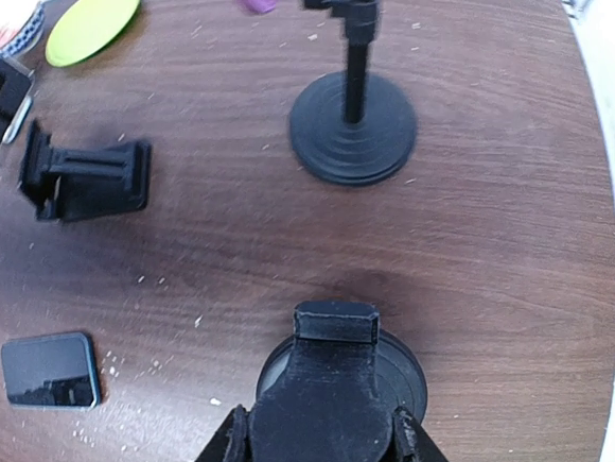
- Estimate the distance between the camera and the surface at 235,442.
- 74 millimeters.
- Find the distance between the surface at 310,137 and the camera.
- 294 millimeters.
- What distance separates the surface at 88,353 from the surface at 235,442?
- 282 millimeters.
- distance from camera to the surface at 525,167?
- 288 millimeters.
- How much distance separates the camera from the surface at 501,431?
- 239 millimeters.
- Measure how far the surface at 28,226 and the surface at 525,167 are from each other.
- 522 millimeters.
